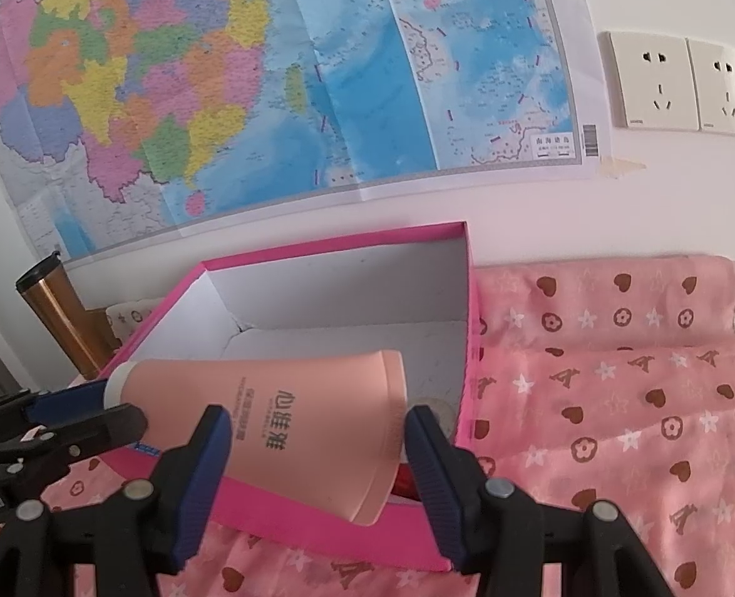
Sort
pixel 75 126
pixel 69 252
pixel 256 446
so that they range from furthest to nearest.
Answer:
pixel 69 252, pixel 75 126, pixel 256 446

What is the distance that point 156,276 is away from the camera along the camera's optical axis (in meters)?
0.50

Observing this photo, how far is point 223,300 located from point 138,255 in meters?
0.18

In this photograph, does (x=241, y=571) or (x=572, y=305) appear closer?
(x=241, y=571)

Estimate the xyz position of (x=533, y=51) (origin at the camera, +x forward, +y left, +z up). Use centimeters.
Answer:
(24.4, -14.1, 19.9)

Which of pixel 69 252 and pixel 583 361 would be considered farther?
pixel 69 252

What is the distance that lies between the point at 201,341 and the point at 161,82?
0.30 m

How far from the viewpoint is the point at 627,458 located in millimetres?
209

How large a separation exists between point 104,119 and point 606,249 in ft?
1.93

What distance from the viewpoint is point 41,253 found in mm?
565

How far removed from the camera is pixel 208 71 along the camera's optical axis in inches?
12.35

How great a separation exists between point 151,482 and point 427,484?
68 millimetres

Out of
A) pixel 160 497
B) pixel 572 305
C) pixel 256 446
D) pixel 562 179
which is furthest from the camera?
pixel 572 305

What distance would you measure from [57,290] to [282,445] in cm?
50.0

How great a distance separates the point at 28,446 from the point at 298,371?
0.12m

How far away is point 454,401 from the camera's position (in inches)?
11.56

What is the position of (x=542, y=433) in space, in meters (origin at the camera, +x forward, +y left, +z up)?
(0.250, -0.131, -0.096)

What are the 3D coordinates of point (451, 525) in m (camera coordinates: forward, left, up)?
(0.072, -0.020, -0.049)

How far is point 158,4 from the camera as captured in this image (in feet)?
0.89

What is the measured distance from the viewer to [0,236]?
0.59 meters

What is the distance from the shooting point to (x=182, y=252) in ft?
1.50

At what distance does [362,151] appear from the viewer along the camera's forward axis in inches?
13.10

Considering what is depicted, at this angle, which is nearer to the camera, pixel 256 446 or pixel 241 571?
pixel 256 446
